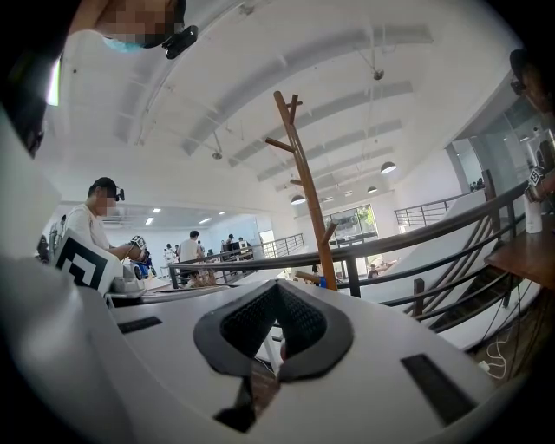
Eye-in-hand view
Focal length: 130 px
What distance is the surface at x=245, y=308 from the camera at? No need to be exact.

7 cm

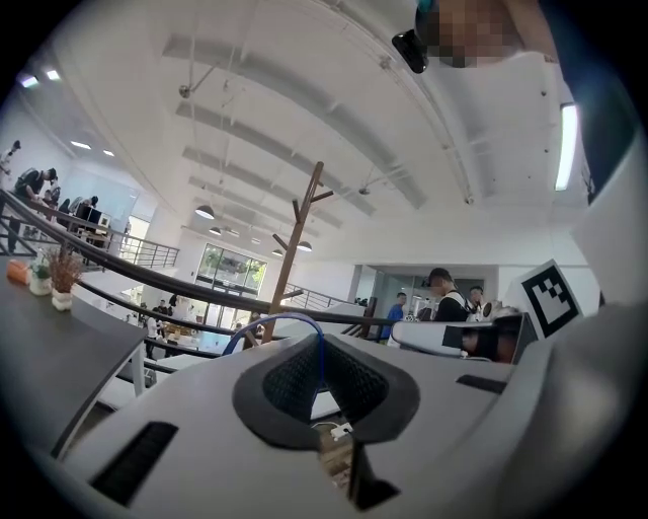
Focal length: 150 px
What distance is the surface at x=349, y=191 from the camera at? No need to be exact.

374 cm

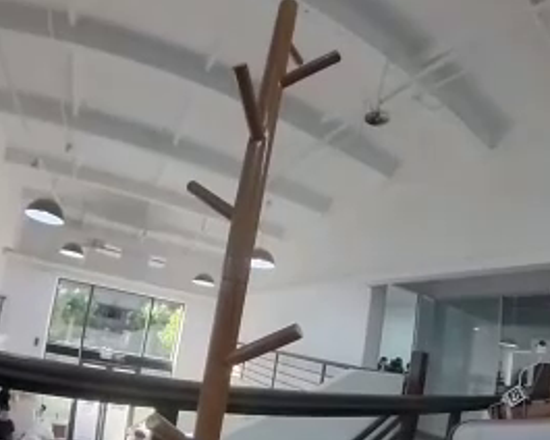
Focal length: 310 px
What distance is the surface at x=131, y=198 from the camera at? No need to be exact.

562 cm

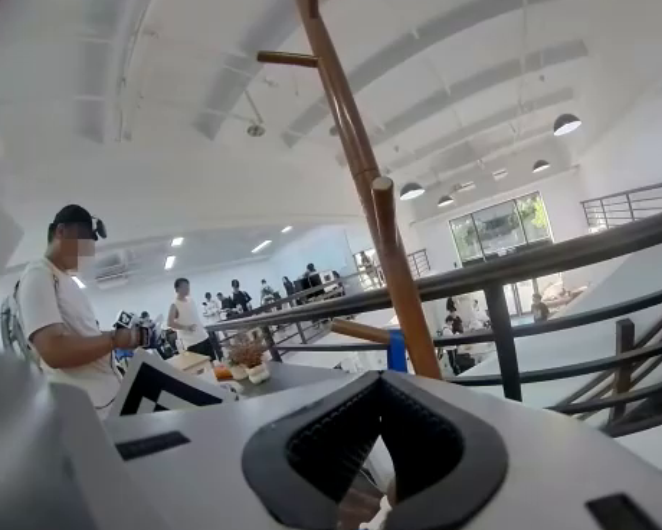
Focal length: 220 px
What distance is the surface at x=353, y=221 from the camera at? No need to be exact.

525 cm

